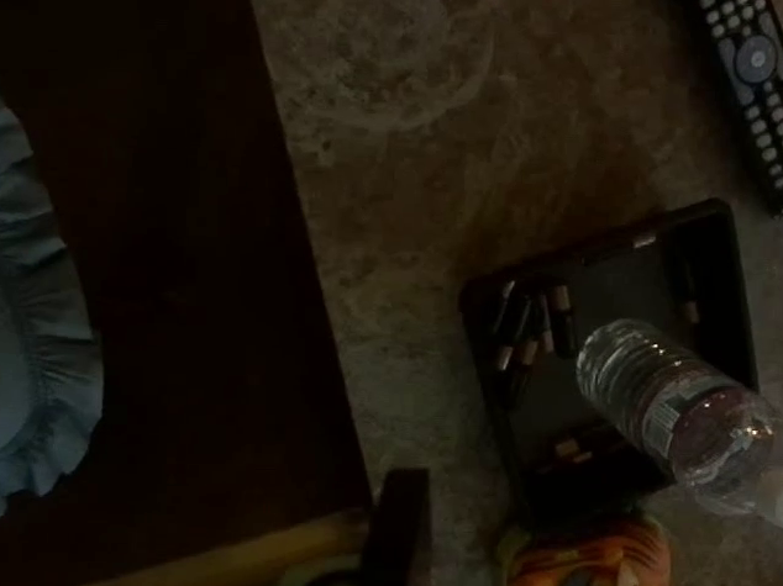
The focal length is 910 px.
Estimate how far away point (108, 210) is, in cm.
93.3
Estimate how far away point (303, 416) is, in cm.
107.2
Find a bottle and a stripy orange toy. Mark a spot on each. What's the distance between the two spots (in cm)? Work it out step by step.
Bottle: pixel (686, 413), depth ≈ 46.3 cm
Stripy orange toy: pixel (587, 580), depth ≈ 57.8 cm
Difference in the image plane ≈ 11.8 cm
Depth difference = 57.8 - 46.3 = 11.5 cm
Straight-line distance = √(difference in the image plane² + depth difference²) = √(11.8² + 11.5²) = 16.5 cm
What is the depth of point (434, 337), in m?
0.549
